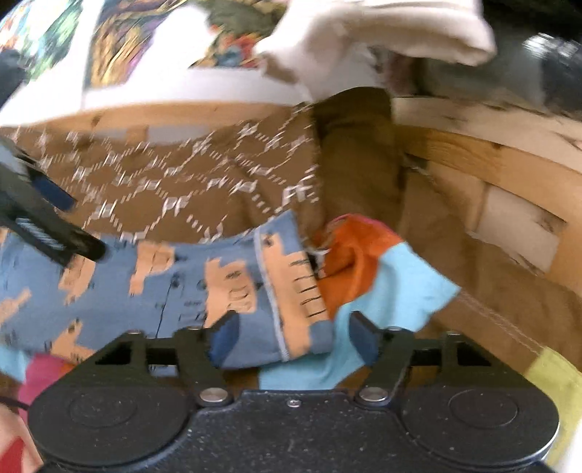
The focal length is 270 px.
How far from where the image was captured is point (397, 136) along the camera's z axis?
0.452m

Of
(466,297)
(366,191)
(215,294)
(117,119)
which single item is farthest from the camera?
(117,119)

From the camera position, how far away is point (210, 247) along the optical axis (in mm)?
255

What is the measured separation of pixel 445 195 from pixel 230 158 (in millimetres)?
340

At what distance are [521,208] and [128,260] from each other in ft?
1.454

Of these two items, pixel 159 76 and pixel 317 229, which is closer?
pixel 317 229

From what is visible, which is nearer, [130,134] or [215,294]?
[215,294]

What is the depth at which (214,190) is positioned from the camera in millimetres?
331

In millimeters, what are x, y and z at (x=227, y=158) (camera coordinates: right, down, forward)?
(-113, -157, 423)

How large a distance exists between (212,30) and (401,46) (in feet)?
1.560

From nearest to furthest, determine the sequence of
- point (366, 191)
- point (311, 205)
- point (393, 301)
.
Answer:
point (393, 301)
point (311, 205)
point (366, 191)

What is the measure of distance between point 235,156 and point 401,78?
1.169ft

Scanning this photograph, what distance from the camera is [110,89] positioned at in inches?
17.89

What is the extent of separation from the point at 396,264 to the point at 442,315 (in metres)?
0.050

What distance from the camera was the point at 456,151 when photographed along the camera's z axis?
0.329 metres

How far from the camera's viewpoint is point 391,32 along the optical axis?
201 mm

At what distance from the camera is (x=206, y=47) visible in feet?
1.538

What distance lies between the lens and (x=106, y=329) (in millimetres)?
173

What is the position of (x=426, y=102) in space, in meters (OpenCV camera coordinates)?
(0.241, -0.275, 0.400)

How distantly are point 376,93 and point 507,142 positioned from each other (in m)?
0.227

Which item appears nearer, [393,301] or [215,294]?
[393,301]

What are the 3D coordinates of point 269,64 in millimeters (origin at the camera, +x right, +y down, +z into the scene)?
(-37, -270, 322)

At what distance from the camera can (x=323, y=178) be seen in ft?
0.998
